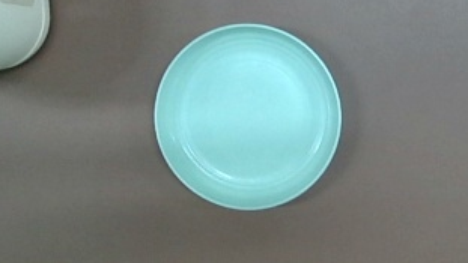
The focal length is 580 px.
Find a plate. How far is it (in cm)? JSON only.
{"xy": [249, 114], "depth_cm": 63.1}
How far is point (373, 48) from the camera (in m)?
0.630
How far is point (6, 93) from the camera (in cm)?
64.2
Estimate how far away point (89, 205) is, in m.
0.647
